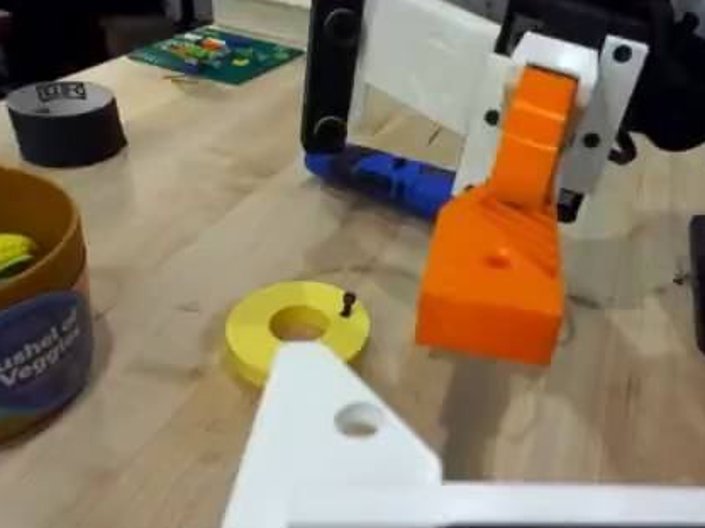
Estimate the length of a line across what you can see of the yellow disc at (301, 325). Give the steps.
Real size ~ 8.8 cm
Endpoints: (228, 345), (365, 308)
Size in the image = sqrt((365 - 228)**2 + (345 - 308)**2) = 142 px
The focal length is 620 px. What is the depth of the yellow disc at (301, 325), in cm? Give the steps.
Distance from the camera = focal length * real size / size in the image = 620 * 8.8 / 142 = 38.4 cm
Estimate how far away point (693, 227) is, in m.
0.557
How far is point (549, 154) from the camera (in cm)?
20.5
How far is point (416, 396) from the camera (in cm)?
37.1
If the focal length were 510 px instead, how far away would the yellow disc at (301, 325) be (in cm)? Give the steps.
Distance from the camera = focal length * real size / size in the image = 510 * 8.8 / 142 = 31.6 cm
